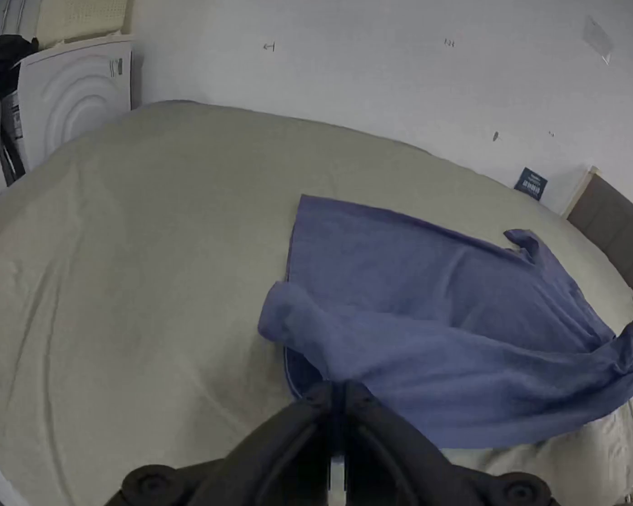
What's the distance between the surface at [336, 187] and the surface at [212, 261]? -> 26.8 centimetres.
How much more remote from the camera is the surface at [212, 261] than the surface at [135, 342]? -> 8.5 centimetres.
Estimate the camera's range to the surface at [387, 105]. -> 88.1 centimetres.
Compare the depth of the surface at [336, 187] and the surface at [270, 356]; which is closer to the camera? -> The surface at [270, 356].
What distance is the surface at [179, 270] from the camera at? -> 25.4 centimetres.
How much distance separates the camera from the surface at [525, 262]? -> 37.7 centimetres.
